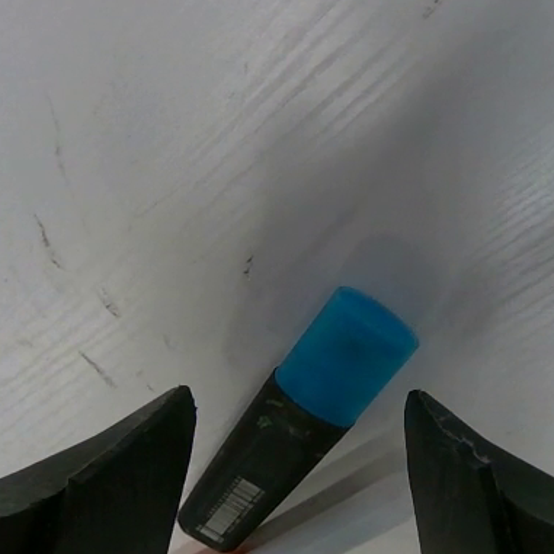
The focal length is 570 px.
Find the true width of the blue cap. Answer in cm. Answer in JSON.
Answer: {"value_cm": 2.5}
Guess how far the blue cap is from the lens. Answer in cm. Answer in JSON.
Answer: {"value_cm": 14.7}
